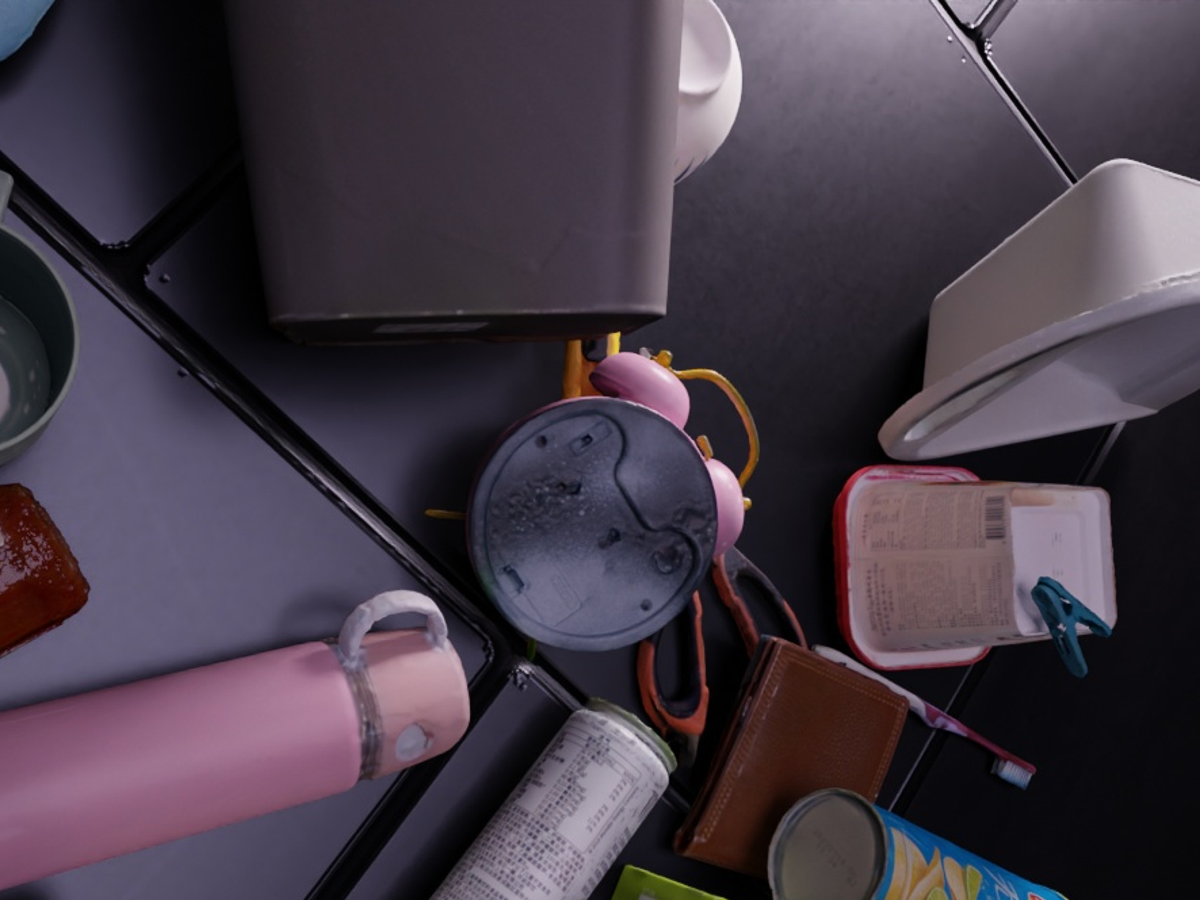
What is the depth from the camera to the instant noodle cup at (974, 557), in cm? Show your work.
Opposite edges: (834, 567), (1113, 567)
Real size across the view ≈ 15.3 cm
Size in pixels = 1113 − 834 = 279 px
Focal length ≈ 1240 px
Depth = focal length × real size ÷ size in pixels = 1240 × 15.3 ÷ 279 = 68.0 cm
